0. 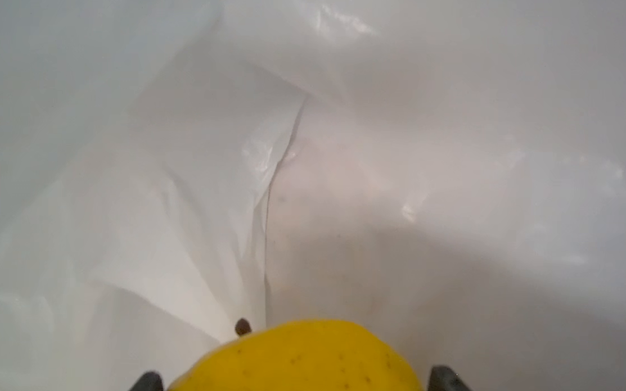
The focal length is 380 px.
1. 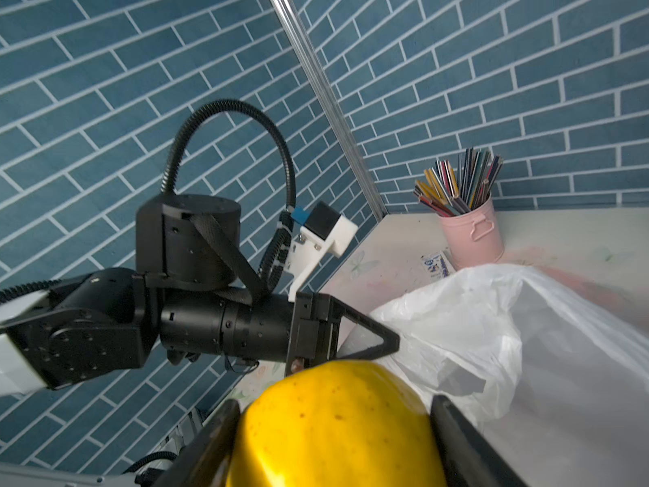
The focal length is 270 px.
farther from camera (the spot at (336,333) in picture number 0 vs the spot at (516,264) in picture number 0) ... The spot at (516,264) in picture number 0.
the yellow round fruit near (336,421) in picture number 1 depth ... 7 cm.
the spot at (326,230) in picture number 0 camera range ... 16 cm.
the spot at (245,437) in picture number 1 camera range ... 8 cm.
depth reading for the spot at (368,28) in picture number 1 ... 59 cm.
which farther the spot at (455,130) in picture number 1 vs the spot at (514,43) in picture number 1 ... The spot at (455,130) in picture number 1.
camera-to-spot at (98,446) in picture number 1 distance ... 53 cm.
